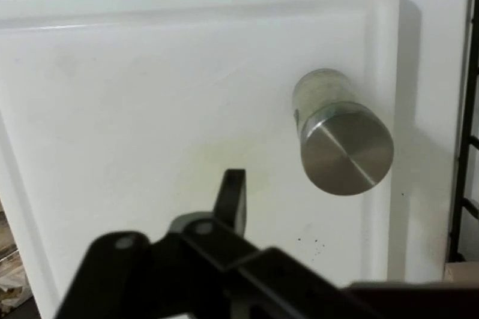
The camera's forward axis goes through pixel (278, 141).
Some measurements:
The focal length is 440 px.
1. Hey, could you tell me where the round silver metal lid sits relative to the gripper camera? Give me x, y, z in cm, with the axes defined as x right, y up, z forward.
[3.1, 0.0, 20.6]
